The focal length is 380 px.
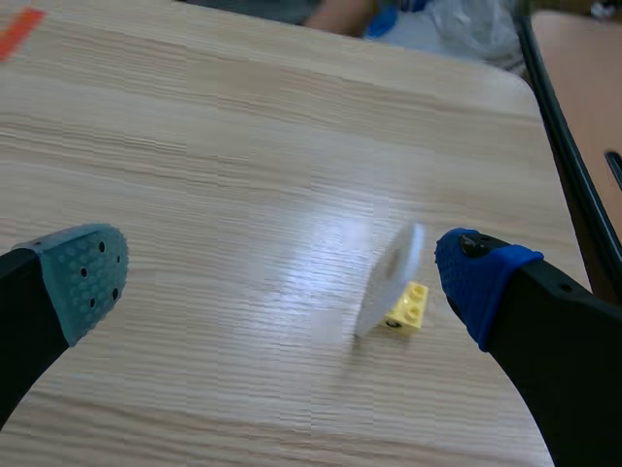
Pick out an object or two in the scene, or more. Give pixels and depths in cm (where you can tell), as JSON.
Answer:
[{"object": "small yellow block", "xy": [408, 306], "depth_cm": 26.0}, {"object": "blurred white disc", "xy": [388, 283]}]

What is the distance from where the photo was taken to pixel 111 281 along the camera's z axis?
0.344 ft

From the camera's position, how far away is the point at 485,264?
0.294 feet

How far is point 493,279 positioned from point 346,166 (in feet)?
0.87

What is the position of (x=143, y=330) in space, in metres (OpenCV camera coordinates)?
(-0.112, 0.064, 0.245)

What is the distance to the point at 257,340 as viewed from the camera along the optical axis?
0.25 m

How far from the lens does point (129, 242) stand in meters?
0.27

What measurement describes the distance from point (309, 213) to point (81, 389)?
0.19 meters

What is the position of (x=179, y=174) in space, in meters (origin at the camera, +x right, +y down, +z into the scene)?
(-0.111, -0.046, 0.308)

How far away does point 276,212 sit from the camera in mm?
306

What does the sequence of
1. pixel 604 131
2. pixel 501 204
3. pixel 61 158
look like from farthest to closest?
pixel 604 131 > pixel 501 204 > pixel 61 158

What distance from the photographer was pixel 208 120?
341 millimetres

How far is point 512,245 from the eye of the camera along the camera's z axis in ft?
0.29

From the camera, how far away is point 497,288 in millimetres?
86

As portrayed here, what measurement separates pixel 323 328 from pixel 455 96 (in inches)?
12.03

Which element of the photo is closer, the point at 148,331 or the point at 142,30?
the point at 148,331

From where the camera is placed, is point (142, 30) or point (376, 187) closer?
point (376, 187)

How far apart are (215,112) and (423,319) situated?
254 mm
